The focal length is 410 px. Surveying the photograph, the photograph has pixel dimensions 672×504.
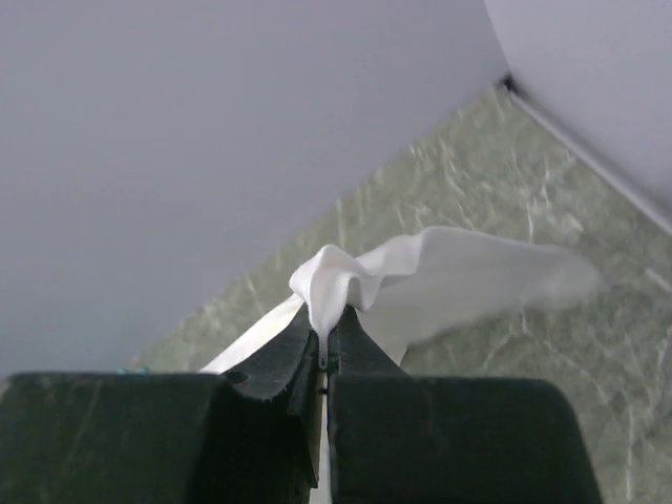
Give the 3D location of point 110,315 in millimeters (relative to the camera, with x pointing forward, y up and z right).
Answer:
(824, -132, -470)

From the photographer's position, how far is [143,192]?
0.648 metres

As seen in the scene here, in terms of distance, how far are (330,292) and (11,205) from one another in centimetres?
67.3

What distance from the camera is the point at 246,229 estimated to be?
2.510 feet

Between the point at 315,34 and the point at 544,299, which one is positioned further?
the point at 315,34

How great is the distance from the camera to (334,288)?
138mm

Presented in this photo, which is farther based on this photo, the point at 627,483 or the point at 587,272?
the point at 587,272

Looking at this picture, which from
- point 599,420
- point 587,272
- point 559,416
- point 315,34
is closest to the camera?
point 559,416

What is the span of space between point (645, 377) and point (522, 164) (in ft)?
1.021

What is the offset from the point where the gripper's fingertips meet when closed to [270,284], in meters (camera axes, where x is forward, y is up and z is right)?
(0.625, -0.046, -0.133)

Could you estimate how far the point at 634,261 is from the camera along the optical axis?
0.452 m

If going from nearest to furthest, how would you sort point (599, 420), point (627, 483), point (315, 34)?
1. point (627, 483)
2. point (599, 420)
3. point (315, 34)

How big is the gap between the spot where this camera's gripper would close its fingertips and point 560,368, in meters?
0.399

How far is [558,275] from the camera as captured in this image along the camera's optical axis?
49.3cm

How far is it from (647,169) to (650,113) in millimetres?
93

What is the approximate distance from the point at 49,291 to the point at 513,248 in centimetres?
77.9

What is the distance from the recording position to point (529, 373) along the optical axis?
462mm

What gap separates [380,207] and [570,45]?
0.350m

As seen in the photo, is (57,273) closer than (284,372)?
No

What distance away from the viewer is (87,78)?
0.511m

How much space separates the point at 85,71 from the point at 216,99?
0.159 meters

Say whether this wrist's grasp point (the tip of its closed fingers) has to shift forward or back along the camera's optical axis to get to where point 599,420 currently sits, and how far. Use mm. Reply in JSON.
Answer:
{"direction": "forward", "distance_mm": 258}

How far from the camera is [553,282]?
0.491m

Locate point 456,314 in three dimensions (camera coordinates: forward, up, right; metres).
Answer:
(0.544, -0.085, 0.147)

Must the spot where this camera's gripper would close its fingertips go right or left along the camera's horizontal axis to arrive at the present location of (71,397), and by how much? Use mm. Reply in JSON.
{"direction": "left", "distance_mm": 17}

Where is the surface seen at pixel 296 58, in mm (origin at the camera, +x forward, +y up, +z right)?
(570, 266, -66)

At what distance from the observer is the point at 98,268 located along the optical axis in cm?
72.9
